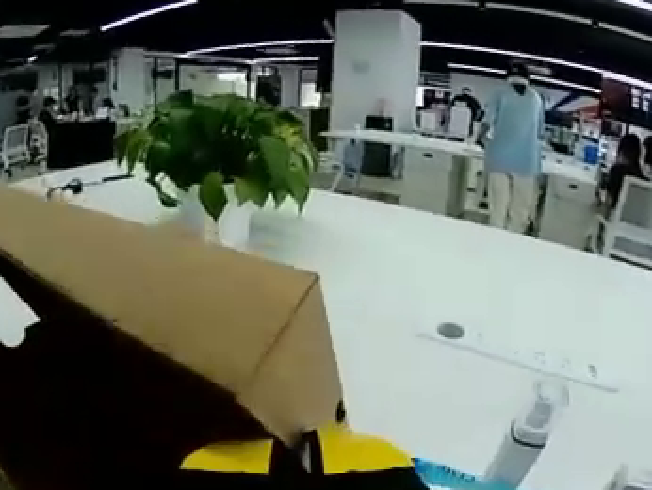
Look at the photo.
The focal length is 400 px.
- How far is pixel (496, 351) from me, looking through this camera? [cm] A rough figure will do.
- Somewhere near 47 cm.
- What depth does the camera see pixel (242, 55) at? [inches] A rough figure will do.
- Estimated at 224 in.
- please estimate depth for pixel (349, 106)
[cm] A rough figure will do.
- It's 565 cm away.
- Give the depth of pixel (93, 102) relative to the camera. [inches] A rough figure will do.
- Maybe 209 in.
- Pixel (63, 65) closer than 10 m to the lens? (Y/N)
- Y
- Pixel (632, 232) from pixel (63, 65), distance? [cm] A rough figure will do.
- About 734 cm, straight-line.
